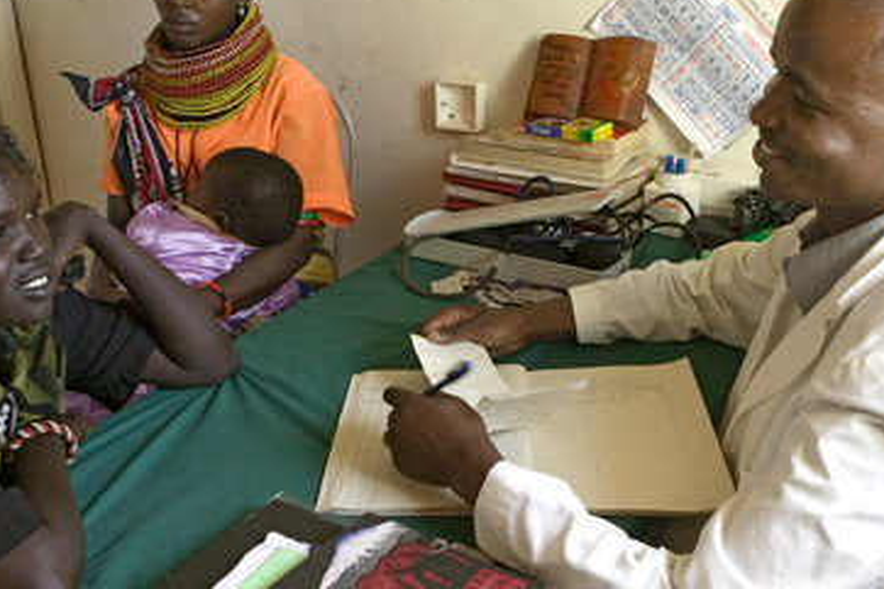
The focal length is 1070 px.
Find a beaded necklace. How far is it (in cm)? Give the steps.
Position in the image: (206, 74)
Opposite edges: (152, 101), (272, 45)
Size in the image = sqrt((272 - 152)^2 + (101 - 45)^2) = 132 px
Physical size ≈ 21.0 cm
Depth = focal length * physical size / size in the image = 1070 * 21.0 / 132 = 170.2 cm
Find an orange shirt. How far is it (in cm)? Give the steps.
Position in the image: (267, 130)
Opposite edges: (106, 135), (338, 142)
Size in the image = sqrt((338 - 106)^2 + (142 - 135)^2) = 232 px
Physical size ≈ 37.5 cm
Depth = focal length * physical size / size in the image = 1070 * 37.5 / 232 = 173.0 cm
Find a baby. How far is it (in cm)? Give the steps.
Position in the image: (218, 238)
Opposite edges: (84, 414), (277, 157)
Size in the image = sqrt((277 - 84)^2 + (414 - 157)^2) = 321 px
Physical size ≈ 48.8 cm
Depth = focal length * physical size / size in the image = 1070 * 48.8 / 321 = 162.7 cm
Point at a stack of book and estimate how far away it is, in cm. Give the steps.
Position in the image: (543, 157)
Opposite edges: (445, 174), (648, 157)
Size in the image = sqrt((648 - 445)^2 + (174 - 157)^2) = 204 px
Physical size ≈ 32.3 cm
Depth = focal length * physical size / size in the image = 1070 * 32.3 / 204 = 169.4 cm
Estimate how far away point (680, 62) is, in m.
1.768
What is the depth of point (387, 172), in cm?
212.9
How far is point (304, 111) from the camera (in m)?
1.728
